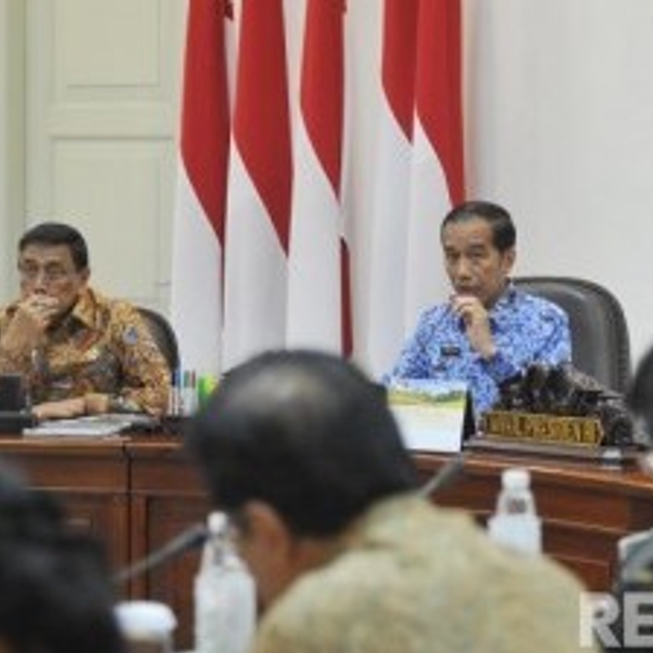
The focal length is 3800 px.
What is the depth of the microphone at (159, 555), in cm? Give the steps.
Edge pixels: (114, 580), (207, 528)
Physical span parallel to the image plane ≈ 11.9 cm
Span in pixels = √((207 − 114)² + (580 − 528)²) = 107 px
Depth = focal length × physical span ÷ span in pixels = 3800 × 11.9 ÷ 107 = 422.6 cm
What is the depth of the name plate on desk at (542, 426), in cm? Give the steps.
Edge pixels: (483, 423), (603, 432)
Physical span parallel to the image plane ≈ 23.6 cm
Span in pixels = √((603 − 483)² + (432 − 423)²) = 120 px
Depth = focal length × physical span ÷ span in pixels = 3800 × 23.6 ÷ 120 = 747.3 cm
